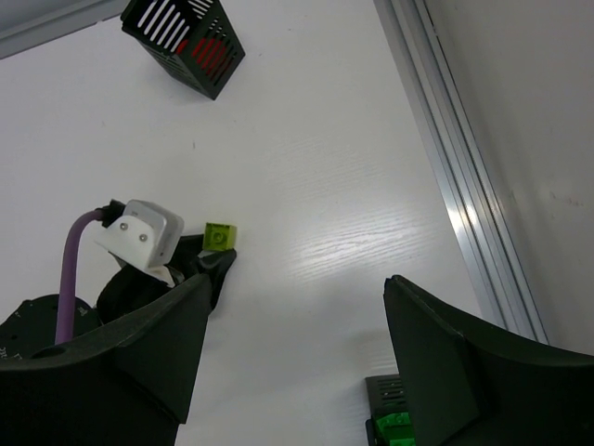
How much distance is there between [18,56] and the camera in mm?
516

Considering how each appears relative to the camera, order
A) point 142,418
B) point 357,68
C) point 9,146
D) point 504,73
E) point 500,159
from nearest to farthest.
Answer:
point 142,418, point 504,73, point 500,159, point 357,68, point 9,146

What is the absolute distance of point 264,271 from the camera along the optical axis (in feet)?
1.442

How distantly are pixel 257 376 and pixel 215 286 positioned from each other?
0.119 m

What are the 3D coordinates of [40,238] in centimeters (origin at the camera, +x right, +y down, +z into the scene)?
(-35.2, 1.4, 48.2)

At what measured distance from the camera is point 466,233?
16.66 inches

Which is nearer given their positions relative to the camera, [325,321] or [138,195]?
[325,321]

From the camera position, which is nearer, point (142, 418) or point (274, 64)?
point (142, 418)

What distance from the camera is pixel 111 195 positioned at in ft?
1.558

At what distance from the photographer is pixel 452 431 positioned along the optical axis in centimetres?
8.4

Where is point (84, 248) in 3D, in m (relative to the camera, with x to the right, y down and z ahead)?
(-0.285, 0.027, 0.471)

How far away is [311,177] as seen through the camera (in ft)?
1.454

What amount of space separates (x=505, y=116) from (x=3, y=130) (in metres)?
0.644

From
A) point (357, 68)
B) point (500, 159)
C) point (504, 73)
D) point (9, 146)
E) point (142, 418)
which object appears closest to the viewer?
point (142, 418)

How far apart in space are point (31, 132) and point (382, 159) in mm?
479

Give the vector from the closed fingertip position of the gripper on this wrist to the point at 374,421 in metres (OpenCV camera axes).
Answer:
(0.066, 0.150, 0.173)

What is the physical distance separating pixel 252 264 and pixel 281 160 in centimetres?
13.2

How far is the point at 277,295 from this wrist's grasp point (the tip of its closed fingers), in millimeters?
293

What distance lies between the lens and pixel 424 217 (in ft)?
1.385

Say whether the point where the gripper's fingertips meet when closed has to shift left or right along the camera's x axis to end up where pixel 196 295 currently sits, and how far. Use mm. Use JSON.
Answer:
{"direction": "left", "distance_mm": 34}

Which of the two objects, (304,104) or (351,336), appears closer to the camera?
(351,336)

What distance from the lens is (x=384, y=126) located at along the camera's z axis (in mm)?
438

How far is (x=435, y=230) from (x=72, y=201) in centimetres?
46.5

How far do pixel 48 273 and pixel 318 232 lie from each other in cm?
36.0

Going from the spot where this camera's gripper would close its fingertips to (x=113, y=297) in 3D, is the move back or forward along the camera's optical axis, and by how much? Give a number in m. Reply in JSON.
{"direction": "forward", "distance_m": 0.155}

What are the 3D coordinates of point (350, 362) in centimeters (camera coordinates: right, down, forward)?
(5.3, 15.5, 41.7)

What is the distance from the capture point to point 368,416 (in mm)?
408
